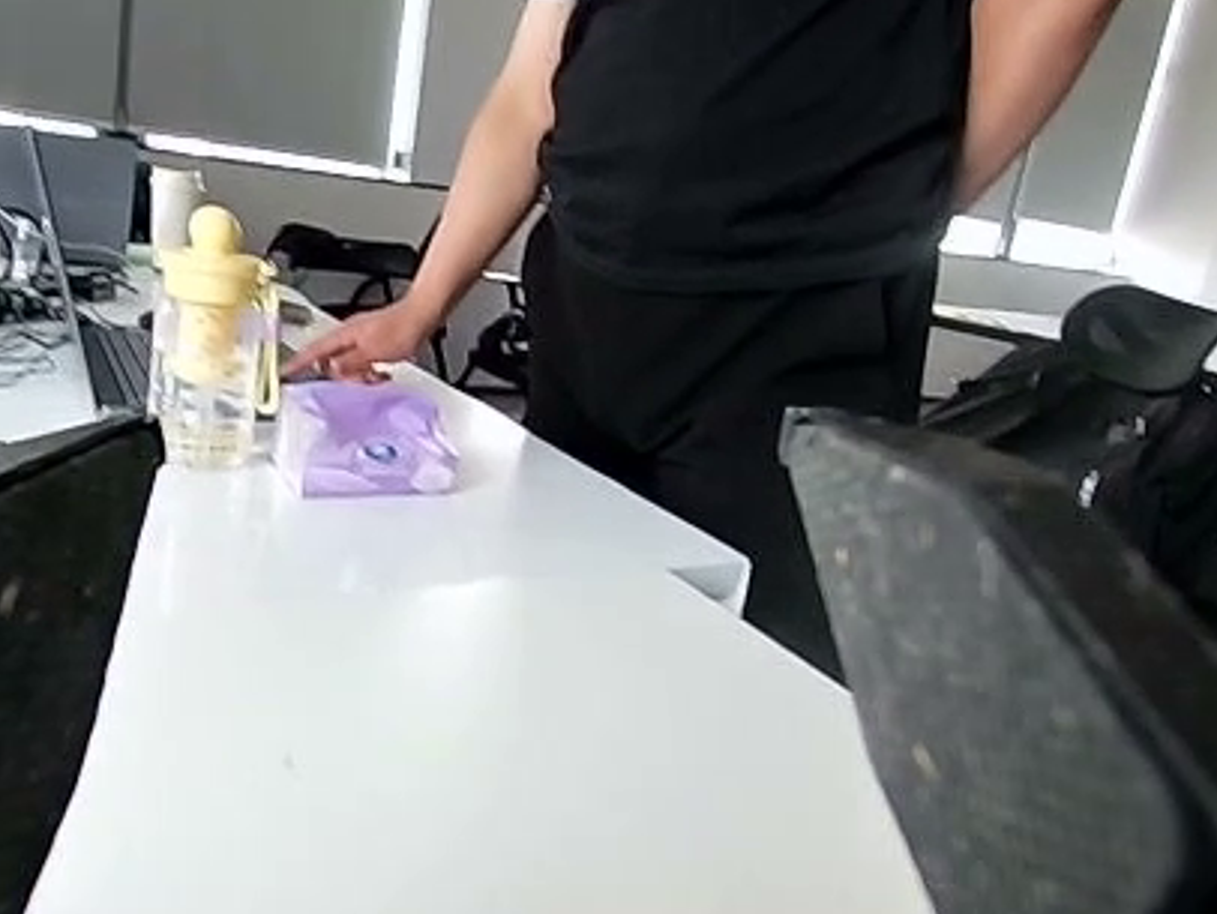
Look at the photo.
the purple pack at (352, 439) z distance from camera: 64.2 cm.
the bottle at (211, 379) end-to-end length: 18.3 cm.
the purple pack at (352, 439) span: 12.2 cm.
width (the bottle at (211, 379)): 8.4 cm.
